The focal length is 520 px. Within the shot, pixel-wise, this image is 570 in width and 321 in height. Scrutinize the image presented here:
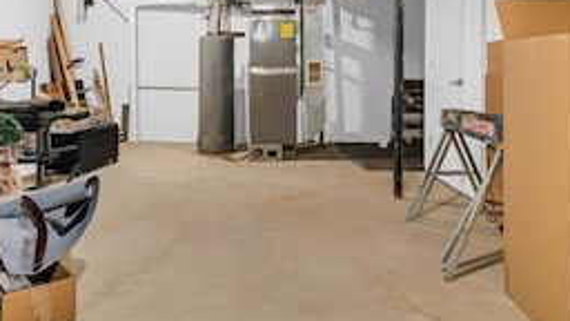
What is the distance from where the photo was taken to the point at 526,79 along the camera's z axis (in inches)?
82.4

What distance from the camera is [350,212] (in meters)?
3.78

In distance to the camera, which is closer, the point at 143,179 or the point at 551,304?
the point at 551,304

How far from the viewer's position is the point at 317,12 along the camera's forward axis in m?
6.57

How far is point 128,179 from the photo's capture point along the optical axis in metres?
4.78

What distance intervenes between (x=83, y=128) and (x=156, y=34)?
245cm

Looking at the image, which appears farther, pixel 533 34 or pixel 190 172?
pixel 190 172

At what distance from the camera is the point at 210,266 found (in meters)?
2.75

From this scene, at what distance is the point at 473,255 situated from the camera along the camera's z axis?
2.96 m

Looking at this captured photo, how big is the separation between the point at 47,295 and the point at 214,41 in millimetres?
4370

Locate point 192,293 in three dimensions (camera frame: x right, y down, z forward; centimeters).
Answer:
(-42, 55, 242)

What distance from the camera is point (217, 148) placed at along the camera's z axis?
6204mm

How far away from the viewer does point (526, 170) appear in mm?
2153

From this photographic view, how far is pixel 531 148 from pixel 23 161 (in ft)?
13.2

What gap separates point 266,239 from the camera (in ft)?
10.4

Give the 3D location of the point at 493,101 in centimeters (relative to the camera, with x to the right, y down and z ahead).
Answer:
(122, -38, 310)

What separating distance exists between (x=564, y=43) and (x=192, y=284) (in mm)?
1845

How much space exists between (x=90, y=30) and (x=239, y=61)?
85.9 inches

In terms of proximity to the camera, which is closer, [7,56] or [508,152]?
[7,56]

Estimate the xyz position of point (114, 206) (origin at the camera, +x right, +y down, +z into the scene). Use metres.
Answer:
(-1.26, 0.29, 3.85)

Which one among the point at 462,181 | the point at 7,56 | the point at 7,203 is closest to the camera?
the point at 7,56

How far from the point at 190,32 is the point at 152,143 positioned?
1.61 metres

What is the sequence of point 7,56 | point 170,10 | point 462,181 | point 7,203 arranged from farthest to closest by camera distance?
point 170,10 → point 462,181 → point 7,203 → point 7,56
